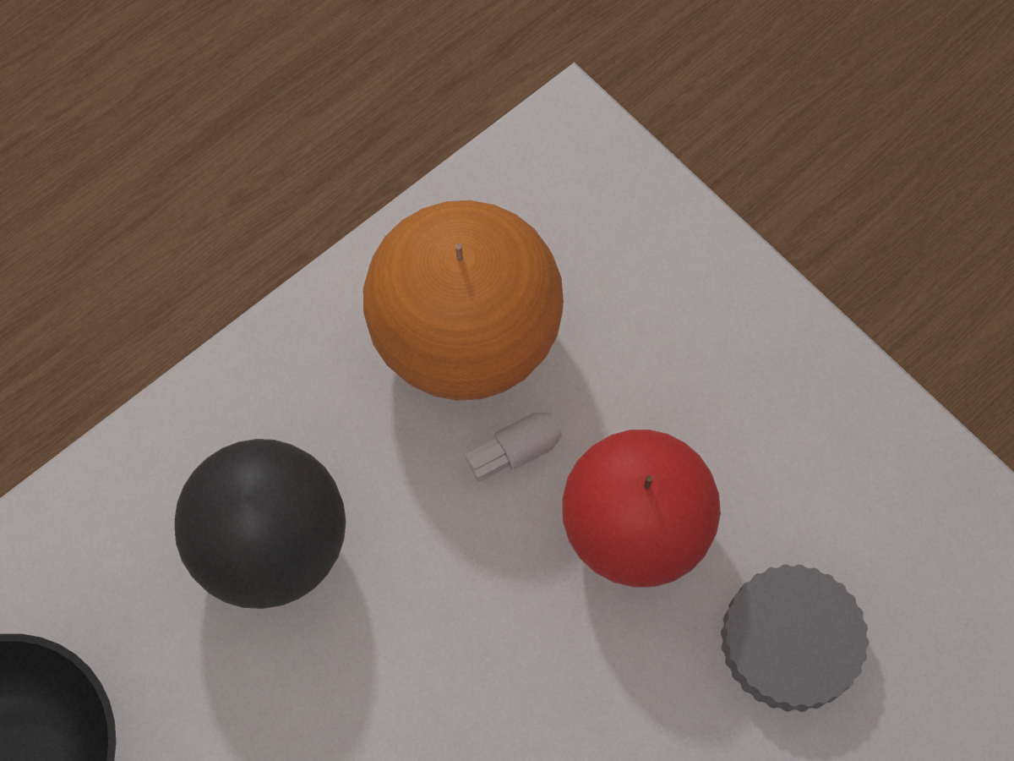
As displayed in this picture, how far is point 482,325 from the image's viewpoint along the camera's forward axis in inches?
21.07

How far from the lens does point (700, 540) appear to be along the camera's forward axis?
529 mm

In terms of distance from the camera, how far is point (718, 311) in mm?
613

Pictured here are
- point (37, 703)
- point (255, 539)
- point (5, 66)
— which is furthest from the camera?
point (5, 66)

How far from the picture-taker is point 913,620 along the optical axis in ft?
1.840

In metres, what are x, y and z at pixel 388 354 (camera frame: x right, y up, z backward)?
(-0.048, 0.010, -0.556)

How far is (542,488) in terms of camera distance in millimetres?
583

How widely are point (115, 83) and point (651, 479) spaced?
119.6 centimetres

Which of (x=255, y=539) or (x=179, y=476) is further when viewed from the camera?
(x=179, y=476)

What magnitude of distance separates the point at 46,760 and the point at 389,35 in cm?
115.6

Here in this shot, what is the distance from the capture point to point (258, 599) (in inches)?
20.63

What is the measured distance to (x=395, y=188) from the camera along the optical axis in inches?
58.50

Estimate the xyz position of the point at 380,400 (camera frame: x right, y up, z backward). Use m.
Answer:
(-0.055, -0.009, -0.598)

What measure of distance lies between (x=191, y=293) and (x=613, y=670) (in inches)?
38.75

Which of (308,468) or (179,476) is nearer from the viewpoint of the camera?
(308,468)

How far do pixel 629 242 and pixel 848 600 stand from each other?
0.188 m

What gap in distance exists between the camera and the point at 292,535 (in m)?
0.515
